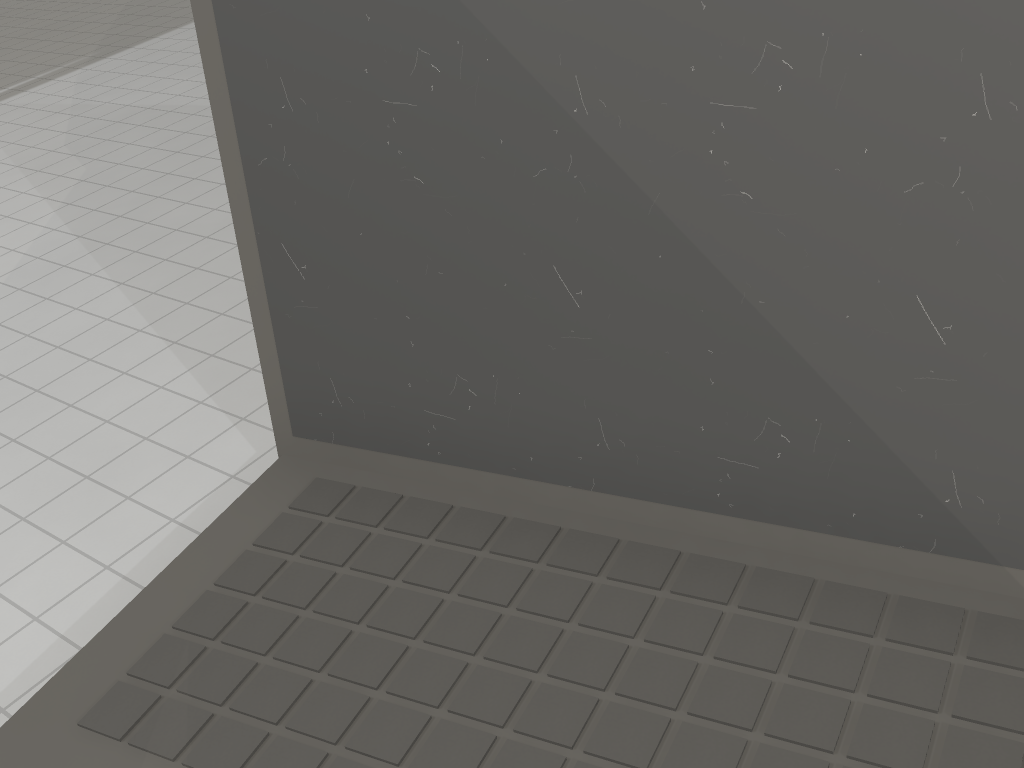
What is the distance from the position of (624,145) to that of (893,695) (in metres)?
0.149

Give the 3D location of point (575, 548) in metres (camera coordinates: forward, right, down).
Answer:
(0.334, 0.018, 0.048)

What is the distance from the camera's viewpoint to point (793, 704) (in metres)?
0.273

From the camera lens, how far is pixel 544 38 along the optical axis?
0.961 feet

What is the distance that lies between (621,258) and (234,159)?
5.23 inches

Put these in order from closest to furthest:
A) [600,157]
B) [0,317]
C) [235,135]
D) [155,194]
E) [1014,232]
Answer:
[1014,232], [600,157], [235,135], [0,317], [155,194]

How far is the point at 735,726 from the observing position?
27.2cm

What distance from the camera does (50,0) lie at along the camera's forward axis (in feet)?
4.235

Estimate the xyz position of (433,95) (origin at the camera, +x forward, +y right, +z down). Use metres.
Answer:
(0.315, -0.022, -0.079)

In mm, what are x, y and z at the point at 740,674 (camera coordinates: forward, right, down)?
(284, 56, 72)

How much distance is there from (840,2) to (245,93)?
0.179 metres

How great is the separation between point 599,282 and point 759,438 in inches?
2.37

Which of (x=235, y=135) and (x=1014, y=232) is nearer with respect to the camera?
(x=1014, y=232)

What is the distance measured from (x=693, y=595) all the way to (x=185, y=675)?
14.1 cm

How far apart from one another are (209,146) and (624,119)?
0.519 meters

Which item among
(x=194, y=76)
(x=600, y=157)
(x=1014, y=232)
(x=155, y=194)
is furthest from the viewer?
(x=194, y=76)

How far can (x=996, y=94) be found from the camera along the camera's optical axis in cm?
24.7

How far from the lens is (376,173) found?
33.5 centimetres

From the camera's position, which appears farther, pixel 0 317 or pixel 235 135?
pixel 0 317

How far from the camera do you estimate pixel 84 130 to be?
32.70 inches

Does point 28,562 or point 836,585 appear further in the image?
point 28,562

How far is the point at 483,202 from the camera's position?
1.054ft

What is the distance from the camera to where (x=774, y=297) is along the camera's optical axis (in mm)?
290
